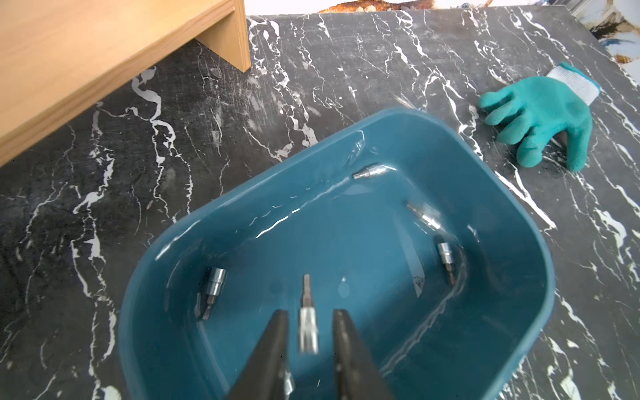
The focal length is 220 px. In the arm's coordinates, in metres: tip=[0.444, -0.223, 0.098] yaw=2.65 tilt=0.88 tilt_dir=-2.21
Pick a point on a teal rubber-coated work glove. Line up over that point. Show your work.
Teal rubber-coated work glove: at (541, 107)
Spot straight below the gripper: (313, 321)
Offset right in the picture ≈ 0.304 m
Offset up in the picture ≈ 0.212 m
Picture right, in the arm's axes = (cos(yaw), sin(yaw)) = (cos(2.65), sin(2.65)) = (-0.882, 0.472)
Picture up, in the arm's axes = (-sin(yaw), cos(yaw)) = (-0.472, -0.882)
Move = offset right × picture right + offset up × picture up = 0.304 × (-0.882, 0.472) + 0.212 × (-0.472, -0.882) = (-0.368, -0.043) m
New position = tip + move = (0.444, -0.223) + (-0.368, -0.043) = (0.076, -0.266) m
Length of the move = √((-0.368)² + (-0.043)²) = 0.371 m
Lined up before moving (within 0.02 m)? 0.371 ≥ 0.02, so no
